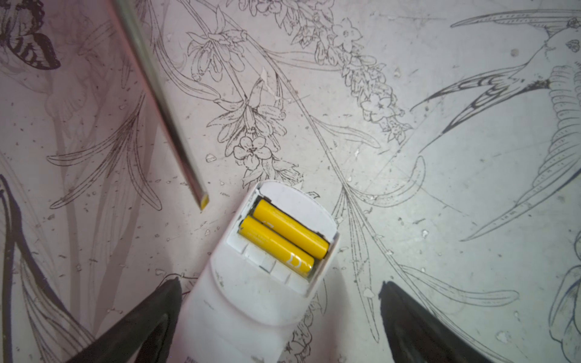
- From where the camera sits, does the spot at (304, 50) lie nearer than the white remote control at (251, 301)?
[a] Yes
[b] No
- [b]
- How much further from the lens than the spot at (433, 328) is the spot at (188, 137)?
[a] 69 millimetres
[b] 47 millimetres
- [a]
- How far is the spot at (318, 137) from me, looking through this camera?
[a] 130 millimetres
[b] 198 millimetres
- [a]
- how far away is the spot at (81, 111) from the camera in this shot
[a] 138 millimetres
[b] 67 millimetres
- [a]
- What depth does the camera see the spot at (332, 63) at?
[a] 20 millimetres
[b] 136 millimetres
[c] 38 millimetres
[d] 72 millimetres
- [b]
